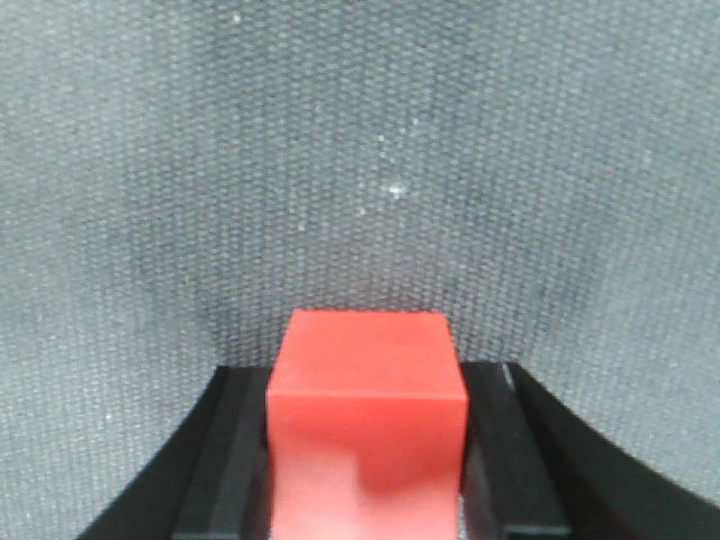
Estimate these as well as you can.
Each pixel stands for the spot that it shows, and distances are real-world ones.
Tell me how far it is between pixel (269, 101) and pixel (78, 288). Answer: about 6.5cm
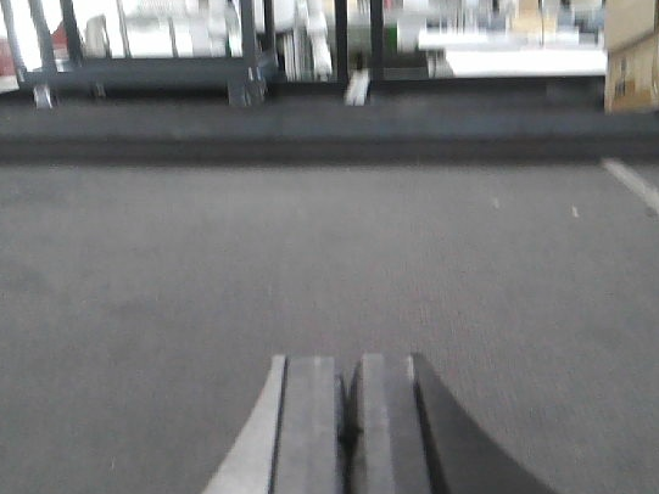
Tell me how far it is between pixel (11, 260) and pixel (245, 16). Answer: about 103.3cm
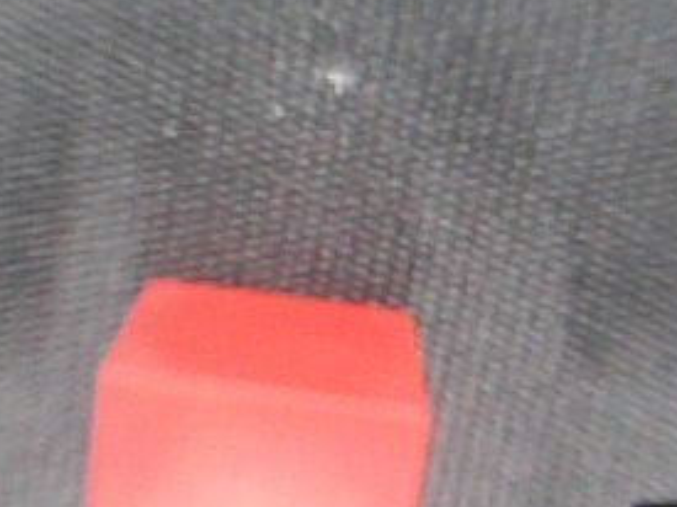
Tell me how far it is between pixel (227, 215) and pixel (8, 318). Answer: about 3.4cm
